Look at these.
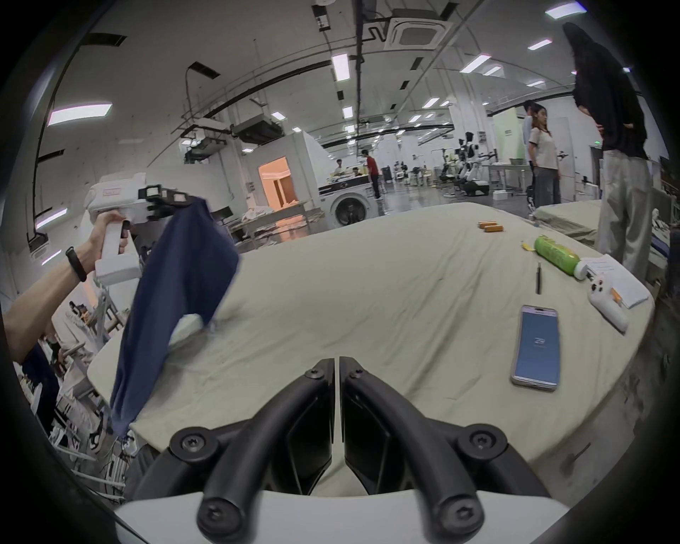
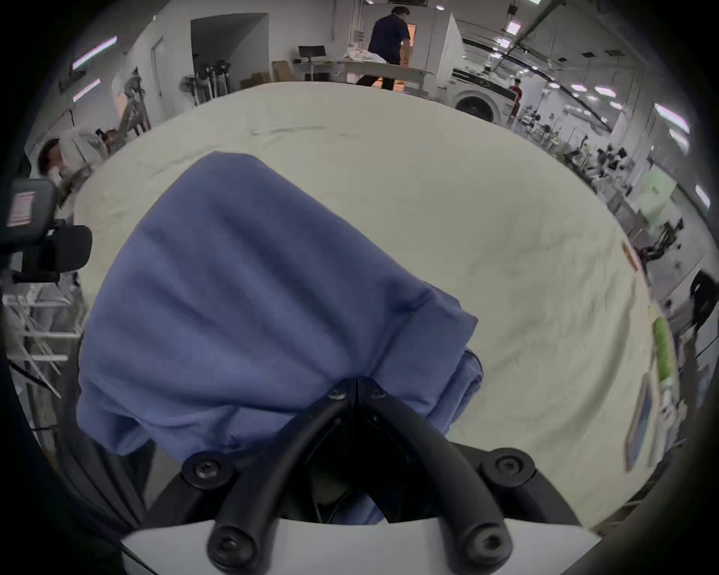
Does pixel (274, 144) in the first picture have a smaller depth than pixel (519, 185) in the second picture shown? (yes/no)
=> No
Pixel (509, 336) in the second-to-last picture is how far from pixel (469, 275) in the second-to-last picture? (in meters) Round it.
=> Around 0.2 meters
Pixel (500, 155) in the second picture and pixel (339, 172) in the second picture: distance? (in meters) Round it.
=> Around 0.4 meters
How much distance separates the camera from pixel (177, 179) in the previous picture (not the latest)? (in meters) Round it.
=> Around 4.1 meters
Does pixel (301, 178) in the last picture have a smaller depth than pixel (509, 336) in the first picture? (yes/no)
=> Yes
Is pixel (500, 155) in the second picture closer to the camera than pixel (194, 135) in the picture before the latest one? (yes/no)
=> Yes
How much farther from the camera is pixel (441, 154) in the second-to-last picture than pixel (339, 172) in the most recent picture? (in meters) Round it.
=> 6.3 meters
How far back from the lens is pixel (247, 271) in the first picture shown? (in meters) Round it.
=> Around 0.9 meters
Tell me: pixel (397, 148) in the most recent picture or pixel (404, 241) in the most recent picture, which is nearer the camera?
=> Pixel (404, 241) in the most recent picture
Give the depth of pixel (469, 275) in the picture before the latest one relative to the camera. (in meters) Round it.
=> Around 0.4 meters
